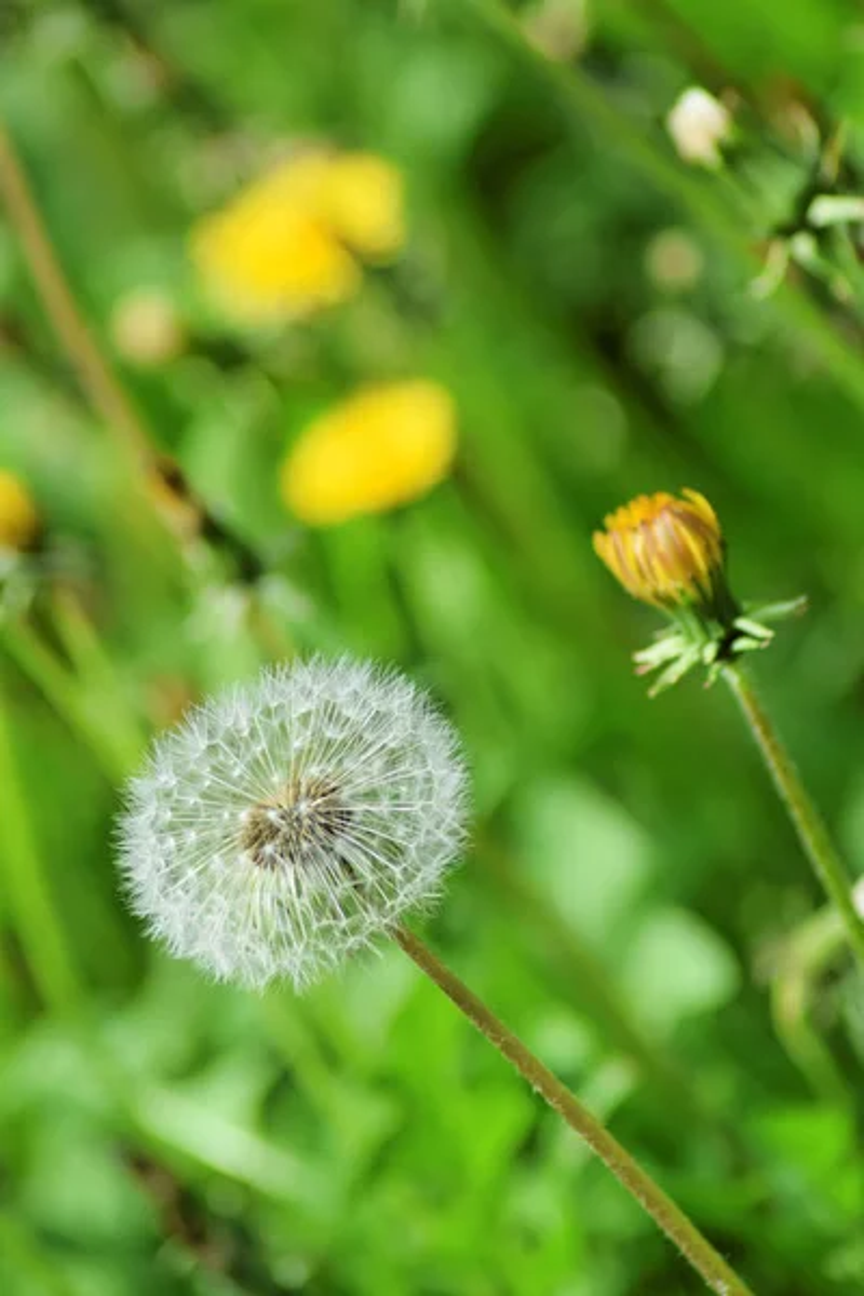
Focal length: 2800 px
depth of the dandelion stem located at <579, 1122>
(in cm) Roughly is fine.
35
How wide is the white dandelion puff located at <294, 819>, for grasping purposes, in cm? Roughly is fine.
4
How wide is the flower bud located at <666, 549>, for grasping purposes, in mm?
17
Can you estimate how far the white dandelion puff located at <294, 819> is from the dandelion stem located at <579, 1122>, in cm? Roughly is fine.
5
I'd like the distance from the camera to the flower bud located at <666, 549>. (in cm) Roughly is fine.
38
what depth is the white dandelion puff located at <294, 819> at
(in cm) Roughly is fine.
35
